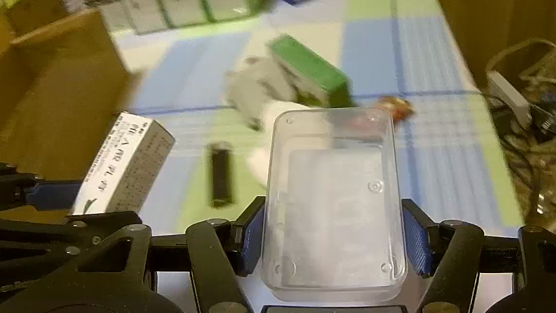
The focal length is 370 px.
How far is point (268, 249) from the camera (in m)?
0.120
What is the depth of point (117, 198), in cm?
18.6
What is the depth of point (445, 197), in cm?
31.2
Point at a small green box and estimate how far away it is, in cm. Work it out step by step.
Location: (314, 77)
Opposite edges: (298, 91), (322, 57)
Apparent span = sqrt((322 - 298)^2 + (91 - 57)^2) = 42 px
Real span: about 4.5 cm
Depth = focal length * real span / apparent span = 370 * 4.5 / 42 = 39.6 cm
